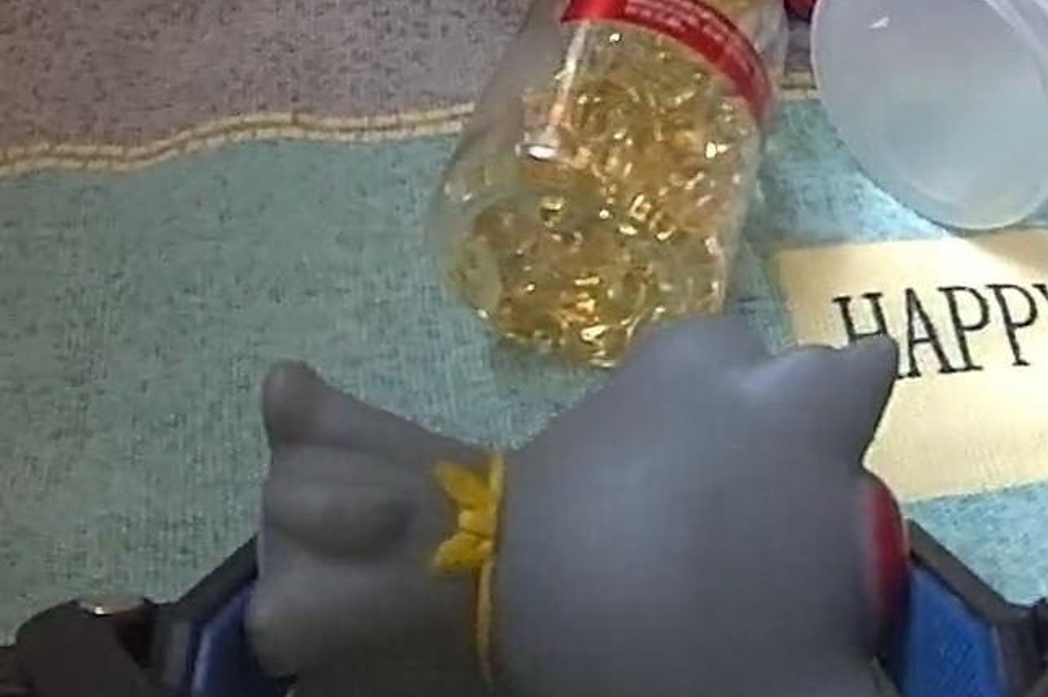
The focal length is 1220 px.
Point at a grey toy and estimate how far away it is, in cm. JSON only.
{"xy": [615, 564], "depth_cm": 11.9}
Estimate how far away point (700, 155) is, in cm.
18.2
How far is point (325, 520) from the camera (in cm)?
12.0
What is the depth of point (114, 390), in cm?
19.3
